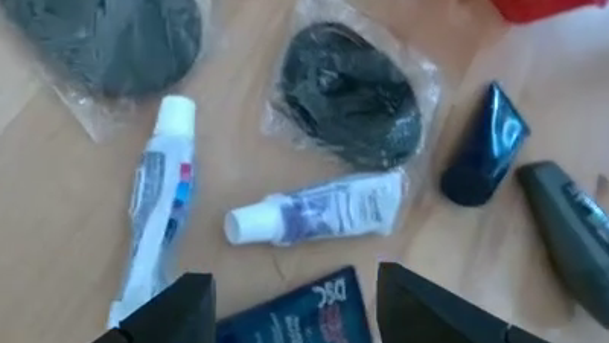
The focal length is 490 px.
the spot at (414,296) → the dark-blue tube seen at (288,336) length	129 millimetres
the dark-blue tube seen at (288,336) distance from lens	205 millimetres
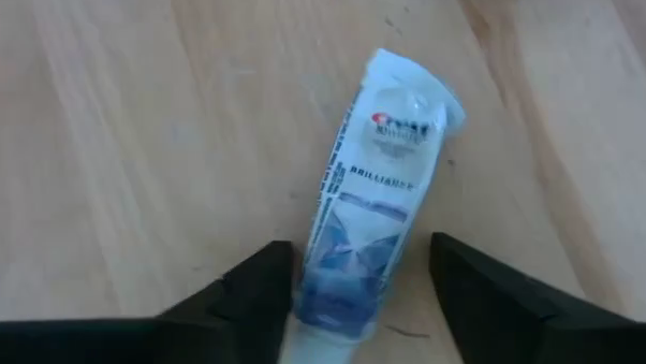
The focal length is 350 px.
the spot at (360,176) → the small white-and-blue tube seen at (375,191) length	5 millimetres
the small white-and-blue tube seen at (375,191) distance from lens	87 millimetres
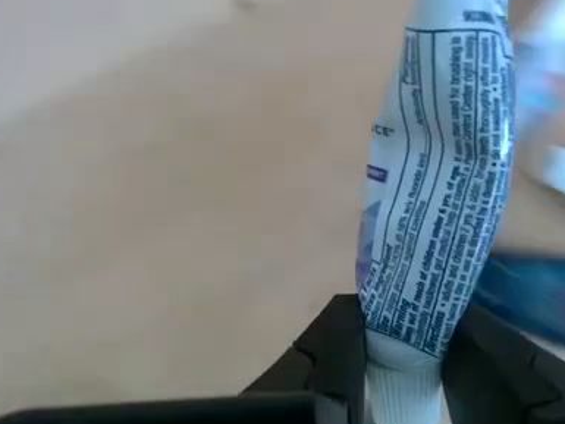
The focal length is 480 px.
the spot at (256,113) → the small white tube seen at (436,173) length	95 millimetres
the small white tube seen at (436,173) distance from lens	78 millimetres
